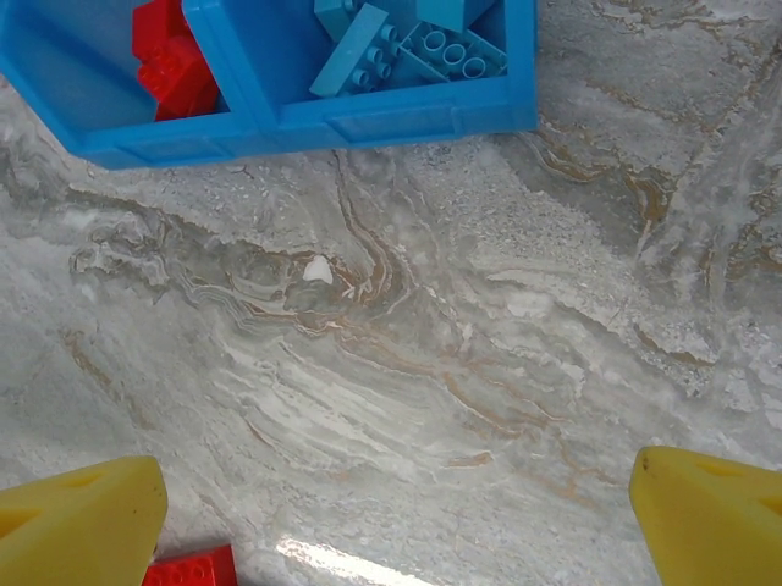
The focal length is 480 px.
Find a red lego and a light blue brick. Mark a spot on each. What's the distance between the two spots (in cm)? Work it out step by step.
Red lego: pixel (208, 568), depth ≈ 28.3 cm
Light blue brick: pixel (357, 67), depth ≈ 28.6 cm
Gap across the image ≈ 31.4 cm
Depth gap = 28.6 - 28.3 = 0.3 cm
Distance = sqrt(gap across the image^2 + depth gap^2) = sqrt(31.4^2 + 0.3^2) = 31.4 cm
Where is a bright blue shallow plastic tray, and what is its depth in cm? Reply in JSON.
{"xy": [66, 57], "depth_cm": 31.1}
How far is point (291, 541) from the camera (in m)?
0.289
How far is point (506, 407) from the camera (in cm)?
26.2
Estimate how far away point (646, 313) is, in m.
0.247
